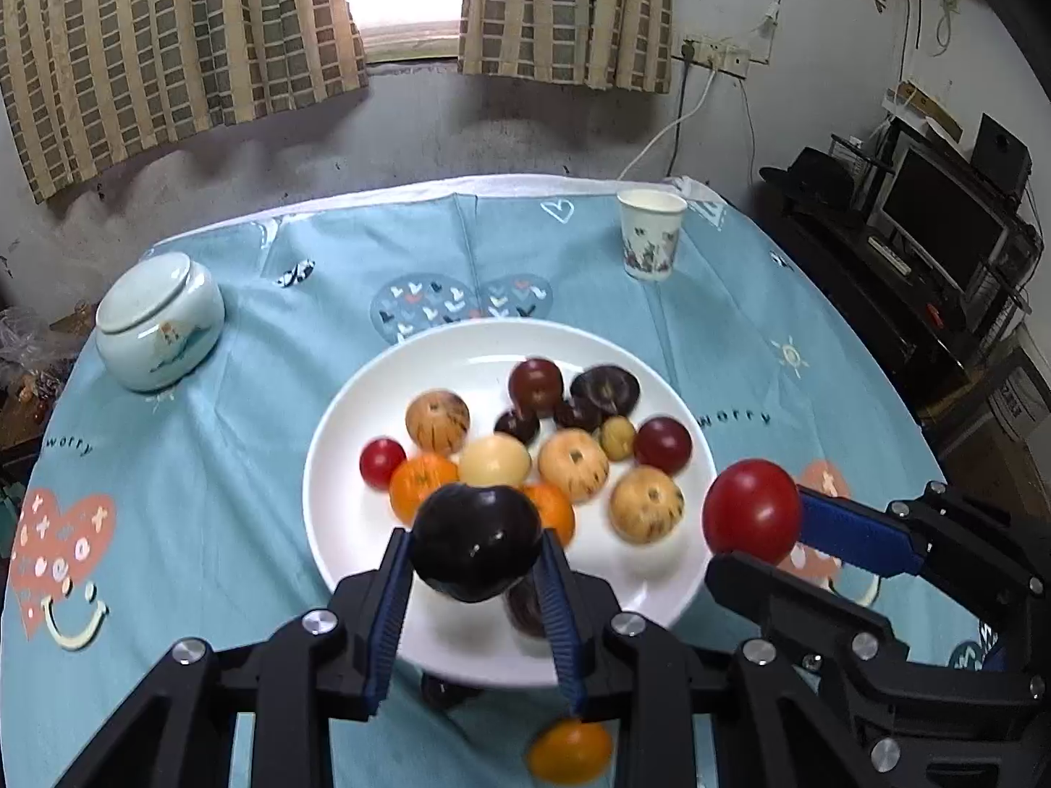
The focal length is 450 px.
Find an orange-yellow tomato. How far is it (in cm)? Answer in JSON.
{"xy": [570, 755], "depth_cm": 16.7}
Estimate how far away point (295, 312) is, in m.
0.388
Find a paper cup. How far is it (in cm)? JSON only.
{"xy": [651, 213], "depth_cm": 36.2}
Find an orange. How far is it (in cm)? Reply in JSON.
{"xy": [421, 474], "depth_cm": 24.3}
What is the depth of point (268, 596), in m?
0.239
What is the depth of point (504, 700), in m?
0.208
